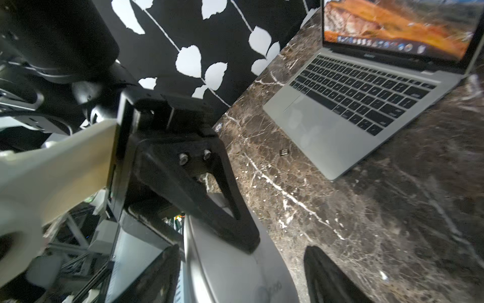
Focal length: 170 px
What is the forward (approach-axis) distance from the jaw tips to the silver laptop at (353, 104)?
10.3 in
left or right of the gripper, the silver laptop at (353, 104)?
Right
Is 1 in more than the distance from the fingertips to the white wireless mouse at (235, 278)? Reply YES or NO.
YES
